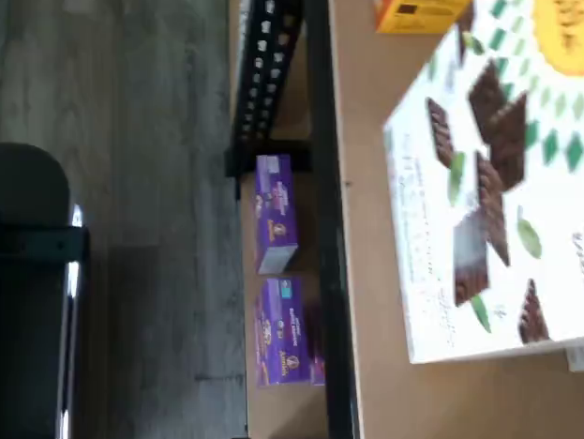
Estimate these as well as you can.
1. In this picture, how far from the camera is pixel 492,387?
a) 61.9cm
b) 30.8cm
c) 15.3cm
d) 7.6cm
b) 30.8cm
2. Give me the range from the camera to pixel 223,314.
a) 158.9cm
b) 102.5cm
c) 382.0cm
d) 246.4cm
b) 102.5cm
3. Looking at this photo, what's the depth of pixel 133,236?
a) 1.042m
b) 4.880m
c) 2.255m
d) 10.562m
a) 1.042m
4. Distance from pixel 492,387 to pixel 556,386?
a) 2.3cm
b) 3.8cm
b) 3.8cm
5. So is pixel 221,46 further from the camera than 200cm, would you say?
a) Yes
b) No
b) No
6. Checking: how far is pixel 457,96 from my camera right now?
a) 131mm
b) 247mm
b) 247mm
